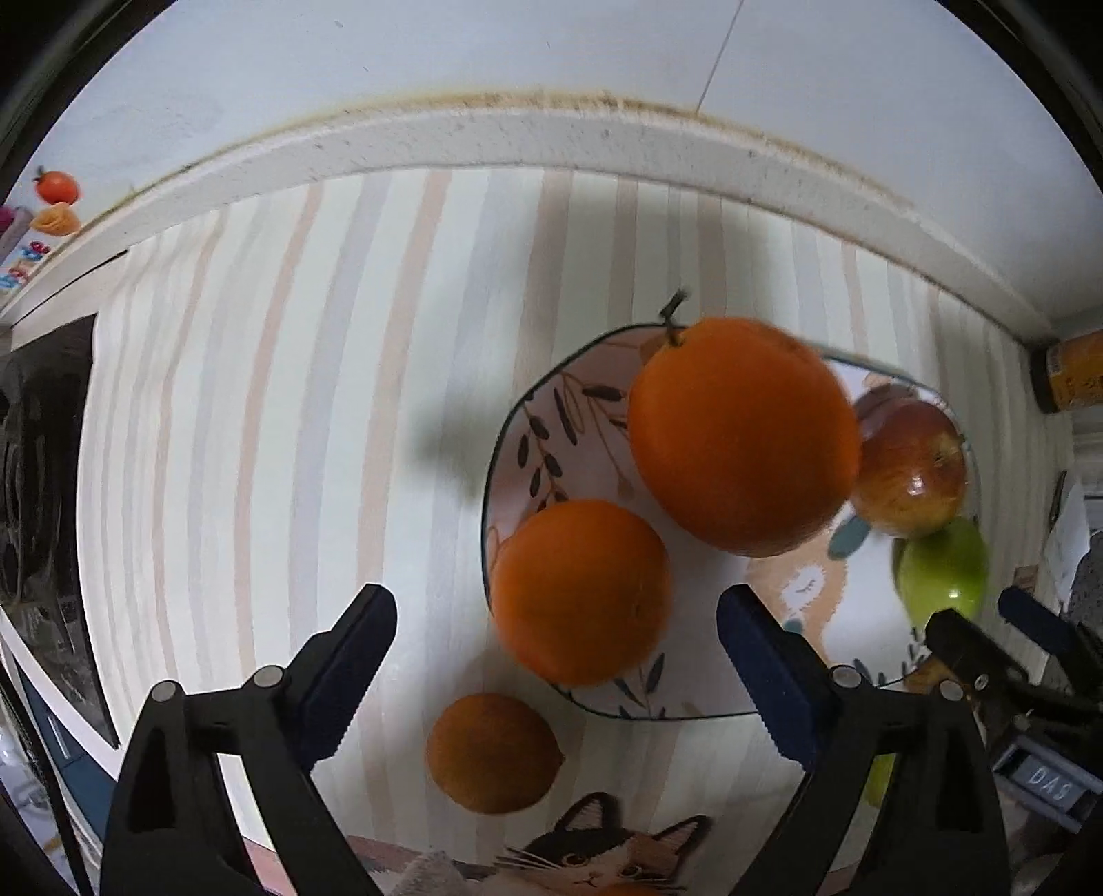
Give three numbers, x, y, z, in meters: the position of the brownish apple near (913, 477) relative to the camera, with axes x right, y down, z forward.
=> (0.138, 0.004, 0.119)
